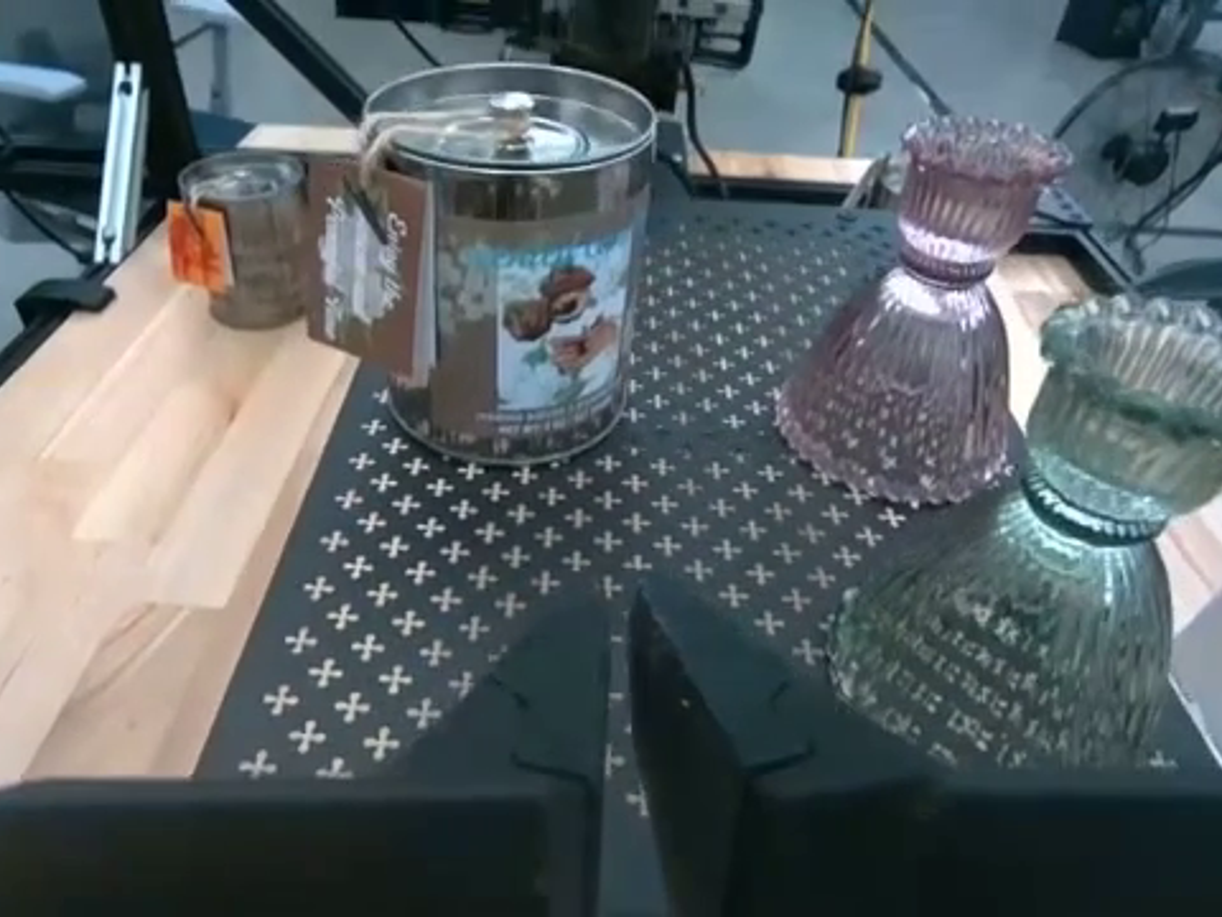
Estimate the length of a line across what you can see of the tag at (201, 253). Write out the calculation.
Physical span ≈ 4.9 cm
Edges: (201, 207), (201, 286)
Apparent span = 286 - 207 = 79 px
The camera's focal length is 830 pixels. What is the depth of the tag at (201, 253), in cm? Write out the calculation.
Distance = focal length * physical span / apparent span = 830 * 4.9 / 79 = 51.5 cm
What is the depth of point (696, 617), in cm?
8.8
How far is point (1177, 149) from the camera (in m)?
2.255
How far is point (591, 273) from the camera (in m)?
0.208
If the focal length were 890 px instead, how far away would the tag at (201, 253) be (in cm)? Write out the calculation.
Distance = focal length * physical span / apparent span = 890 * 4.9 / 79 = 55.2 cm
